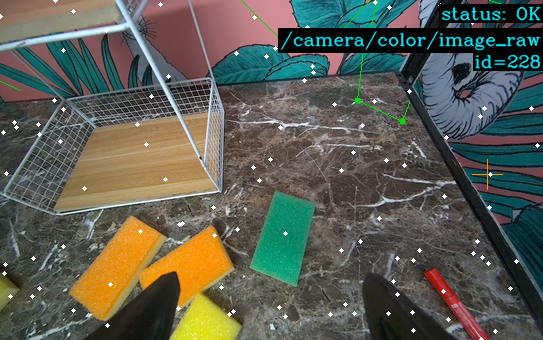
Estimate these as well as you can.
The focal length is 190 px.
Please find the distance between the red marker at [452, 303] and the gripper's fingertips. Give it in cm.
28.3 centimeters
